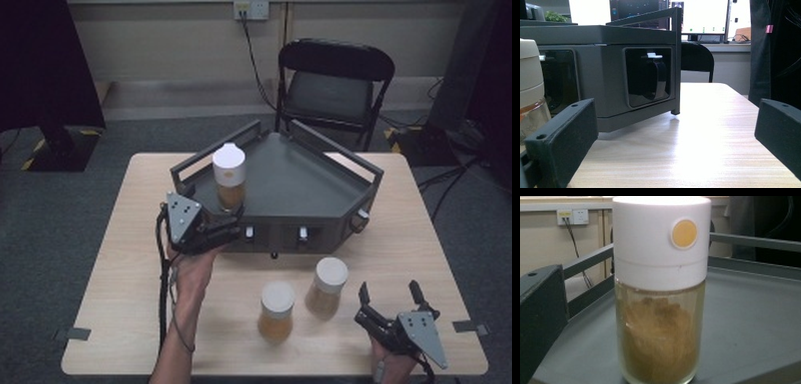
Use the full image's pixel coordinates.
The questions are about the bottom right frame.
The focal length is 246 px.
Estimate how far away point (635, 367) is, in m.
0.173
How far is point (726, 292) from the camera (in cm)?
33.7
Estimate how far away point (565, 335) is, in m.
0.257
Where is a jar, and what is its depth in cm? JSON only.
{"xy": [661, 290], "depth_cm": 14.8}
